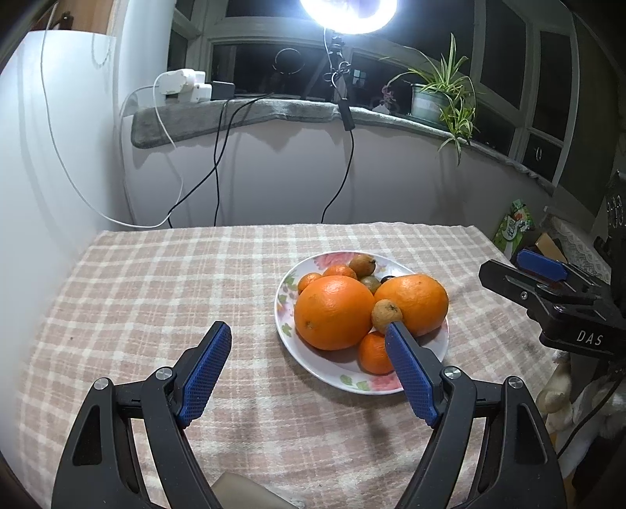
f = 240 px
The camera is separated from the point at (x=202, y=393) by 74 millimetres.
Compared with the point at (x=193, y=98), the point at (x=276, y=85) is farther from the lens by 819 millimetres.
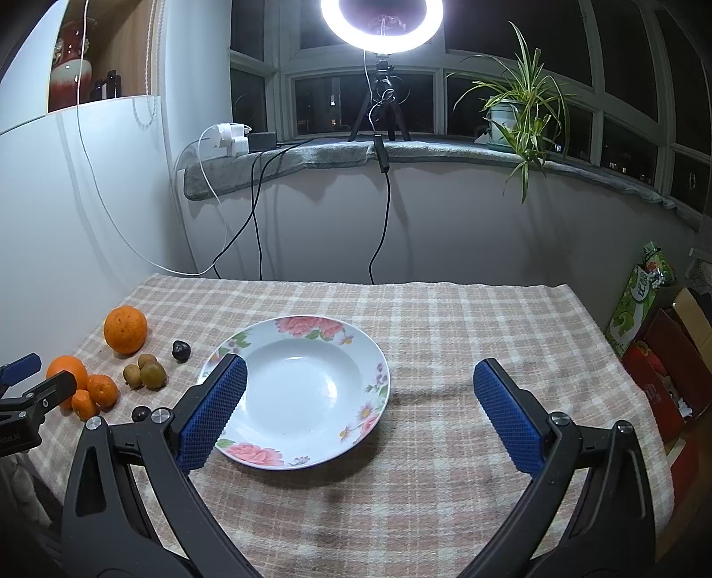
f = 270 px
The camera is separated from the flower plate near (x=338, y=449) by 164 millimetres.
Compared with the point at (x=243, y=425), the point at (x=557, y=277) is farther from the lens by 317 millimetres.
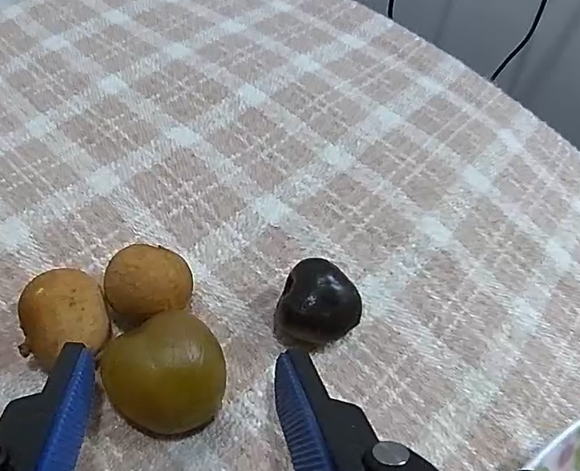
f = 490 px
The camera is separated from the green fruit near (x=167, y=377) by 116 millimetres.
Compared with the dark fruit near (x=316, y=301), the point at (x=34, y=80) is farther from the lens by 60 millimetres.
